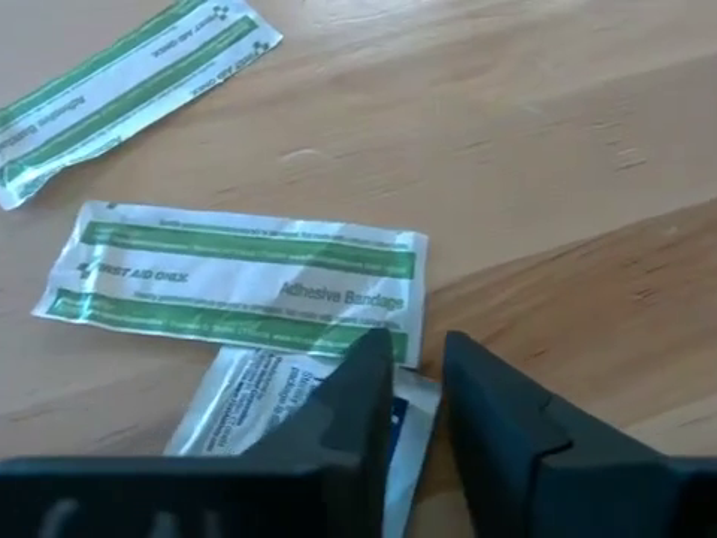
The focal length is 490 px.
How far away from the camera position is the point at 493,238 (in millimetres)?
108

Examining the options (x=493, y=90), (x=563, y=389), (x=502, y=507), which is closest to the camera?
(x=502, y=507)

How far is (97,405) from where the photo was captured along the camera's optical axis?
0.099 meters

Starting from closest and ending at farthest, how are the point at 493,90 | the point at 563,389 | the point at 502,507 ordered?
the point at 502,507, the point at 563,389, the point at 493,90

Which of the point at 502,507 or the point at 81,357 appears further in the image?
the point at 81,357

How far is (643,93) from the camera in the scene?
11.8 cm

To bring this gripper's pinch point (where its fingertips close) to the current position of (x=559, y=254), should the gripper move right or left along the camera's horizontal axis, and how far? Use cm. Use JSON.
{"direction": "right", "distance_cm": 3.0}

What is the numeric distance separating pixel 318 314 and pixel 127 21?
0.318 feet

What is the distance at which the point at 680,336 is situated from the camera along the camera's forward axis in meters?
0.099

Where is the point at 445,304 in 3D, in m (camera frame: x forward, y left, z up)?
(0.103, -0.019, -0.007)

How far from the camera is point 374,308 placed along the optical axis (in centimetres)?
10.1

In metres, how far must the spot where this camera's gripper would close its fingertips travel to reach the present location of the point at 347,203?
0.039

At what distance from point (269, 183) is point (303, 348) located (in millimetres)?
40

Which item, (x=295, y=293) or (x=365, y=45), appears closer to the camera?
(x=295, y=293)

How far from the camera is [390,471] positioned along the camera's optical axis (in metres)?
0.091

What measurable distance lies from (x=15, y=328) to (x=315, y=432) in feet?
0.268

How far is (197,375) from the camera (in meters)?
0.099

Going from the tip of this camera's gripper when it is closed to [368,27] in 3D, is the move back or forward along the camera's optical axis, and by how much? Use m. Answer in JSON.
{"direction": "forward", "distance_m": 0.019}

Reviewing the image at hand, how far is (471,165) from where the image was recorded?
4.47 inches

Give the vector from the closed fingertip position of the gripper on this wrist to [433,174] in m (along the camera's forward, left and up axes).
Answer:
(0.004, -0.003, 0.042)

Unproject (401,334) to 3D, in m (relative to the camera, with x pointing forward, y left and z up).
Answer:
(0.099, -0.009, -0.013)

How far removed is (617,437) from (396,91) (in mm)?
92

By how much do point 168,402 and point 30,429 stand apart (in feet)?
0.094

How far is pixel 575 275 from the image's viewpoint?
10.4 centimetres

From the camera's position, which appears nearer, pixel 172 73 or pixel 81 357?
pixel 81 357

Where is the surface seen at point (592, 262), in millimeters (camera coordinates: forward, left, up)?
(105, -52, 2)

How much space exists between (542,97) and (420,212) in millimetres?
44
